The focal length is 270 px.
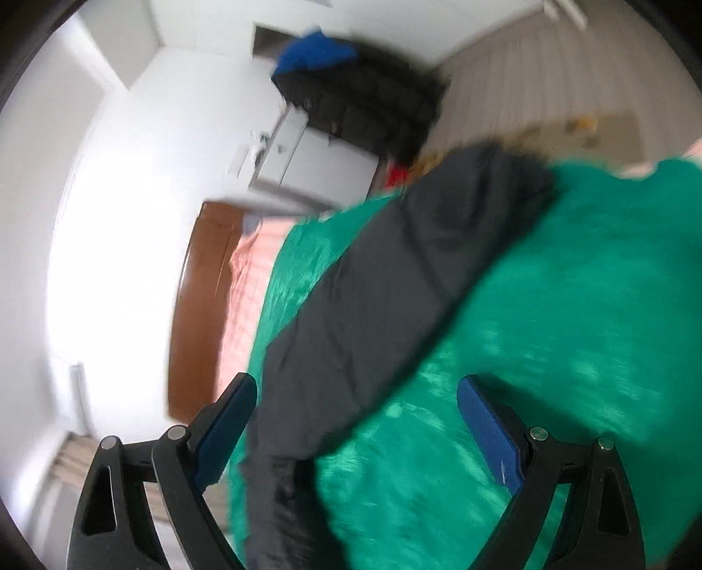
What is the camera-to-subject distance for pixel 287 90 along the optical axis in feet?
3.712

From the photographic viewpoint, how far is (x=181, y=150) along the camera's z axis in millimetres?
1593

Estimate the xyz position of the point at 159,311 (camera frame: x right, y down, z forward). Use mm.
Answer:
(-1583, 75, 1773)

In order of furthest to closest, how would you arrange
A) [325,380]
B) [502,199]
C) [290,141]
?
[290,141] > [325,380] > [502,199]

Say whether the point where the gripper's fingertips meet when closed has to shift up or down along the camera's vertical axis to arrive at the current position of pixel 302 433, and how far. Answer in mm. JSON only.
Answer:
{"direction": "down", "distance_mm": 100}

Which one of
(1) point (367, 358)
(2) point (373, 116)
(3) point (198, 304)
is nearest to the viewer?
(1) point (367, 358)

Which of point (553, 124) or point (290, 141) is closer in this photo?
point (553, 124)

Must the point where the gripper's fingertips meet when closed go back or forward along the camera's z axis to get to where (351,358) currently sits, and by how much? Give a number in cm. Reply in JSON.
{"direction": "forward", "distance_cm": 7.6}

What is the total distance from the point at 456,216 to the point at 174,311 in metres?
2.216

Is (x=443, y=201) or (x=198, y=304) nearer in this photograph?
(x=443, y=201)

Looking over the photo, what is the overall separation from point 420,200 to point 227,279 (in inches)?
75.97

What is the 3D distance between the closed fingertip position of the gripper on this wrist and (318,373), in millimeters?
118

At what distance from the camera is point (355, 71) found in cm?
110.1

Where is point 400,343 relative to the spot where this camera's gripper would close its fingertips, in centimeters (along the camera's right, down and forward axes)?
(2.8, -1.0, 4.1)

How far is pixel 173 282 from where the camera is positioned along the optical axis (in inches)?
69.96

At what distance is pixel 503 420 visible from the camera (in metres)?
0.076

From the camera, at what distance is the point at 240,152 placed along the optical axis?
1781 millimetres

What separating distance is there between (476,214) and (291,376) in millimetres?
241

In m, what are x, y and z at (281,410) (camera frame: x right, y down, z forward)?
(-0.087, 0.128, 0.292)

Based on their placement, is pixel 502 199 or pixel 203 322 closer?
pixel 502 199

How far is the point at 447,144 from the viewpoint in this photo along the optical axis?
1205 mm

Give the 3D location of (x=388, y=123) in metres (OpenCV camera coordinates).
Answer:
(0.188, -1.001, 1.267)

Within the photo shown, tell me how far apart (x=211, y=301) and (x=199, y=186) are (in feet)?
3.028

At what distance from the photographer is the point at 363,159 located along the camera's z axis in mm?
1675

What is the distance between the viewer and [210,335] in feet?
6.101

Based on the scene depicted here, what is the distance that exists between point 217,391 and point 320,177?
1775 millimetres

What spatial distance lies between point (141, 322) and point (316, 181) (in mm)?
1801
